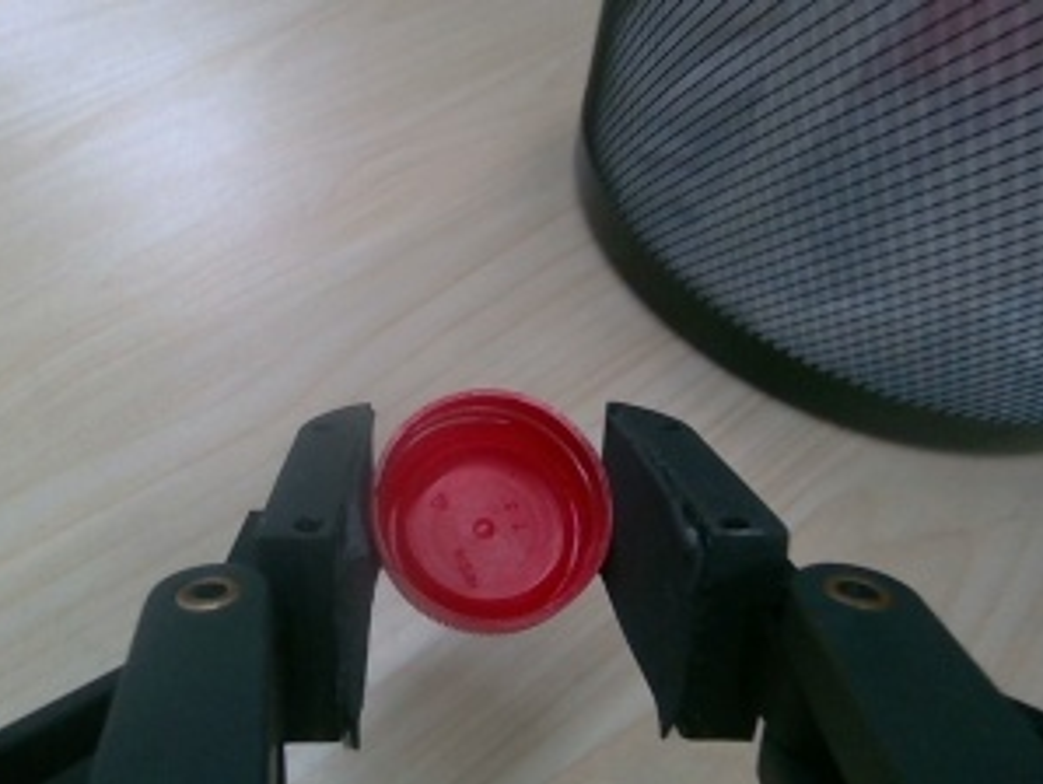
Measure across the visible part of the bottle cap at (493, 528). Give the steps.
Actual size ~ 3.0 cm
Opposite edges: (493, 390), (493, 631)
Size in pixels = 631 - 390 = 241 px
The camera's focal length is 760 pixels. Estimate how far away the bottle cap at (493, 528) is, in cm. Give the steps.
Depth = focal length * actual size / size in pixels = 760 * 3.0 / 241 = 9.5 cm
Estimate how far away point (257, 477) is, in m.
0.175
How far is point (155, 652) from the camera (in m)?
0.062
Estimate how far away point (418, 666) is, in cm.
15.3
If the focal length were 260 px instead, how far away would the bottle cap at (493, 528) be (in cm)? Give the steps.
Depth = focal length * actual size / size in pixels = 260 * 3.0 / 241 = 3.2 cm
